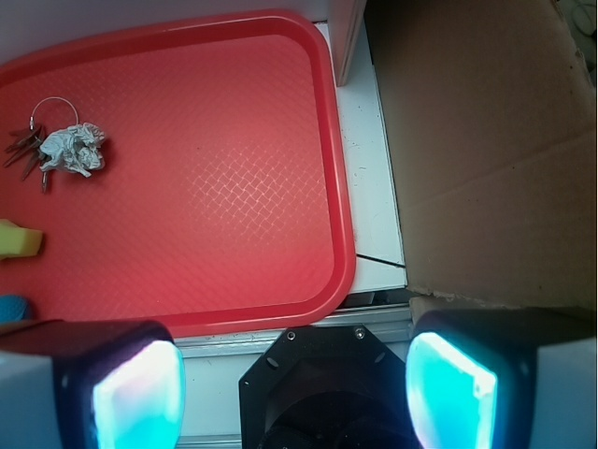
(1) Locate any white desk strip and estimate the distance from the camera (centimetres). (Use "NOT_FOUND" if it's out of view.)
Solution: column 374, row 187, 30.5 cm
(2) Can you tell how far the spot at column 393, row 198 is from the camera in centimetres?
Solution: 30.1
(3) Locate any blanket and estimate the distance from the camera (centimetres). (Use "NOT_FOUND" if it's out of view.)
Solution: NOT_FOUND
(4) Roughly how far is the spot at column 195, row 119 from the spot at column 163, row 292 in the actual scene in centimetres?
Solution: 17.8
